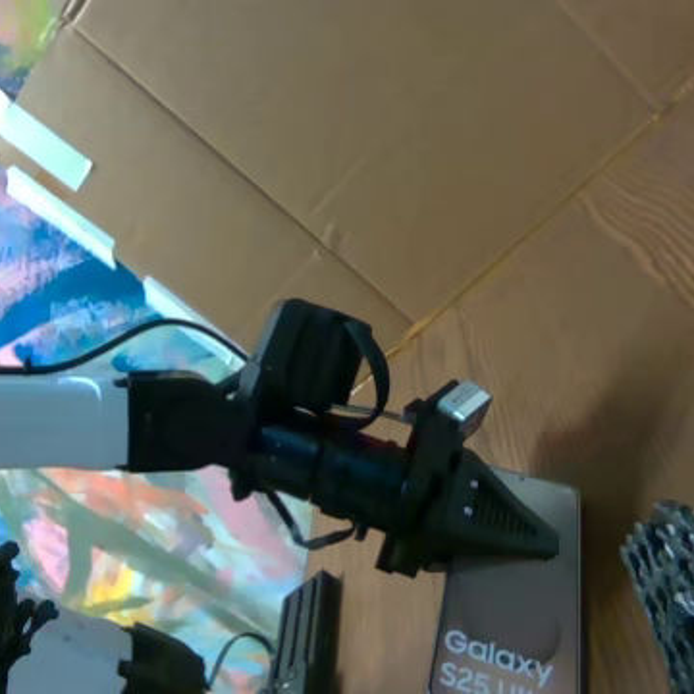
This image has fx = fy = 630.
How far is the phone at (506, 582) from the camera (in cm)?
35.9
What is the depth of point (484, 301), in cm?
74.3
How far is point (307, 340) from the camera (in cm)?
40.2
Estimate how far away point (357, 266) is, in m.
0.827
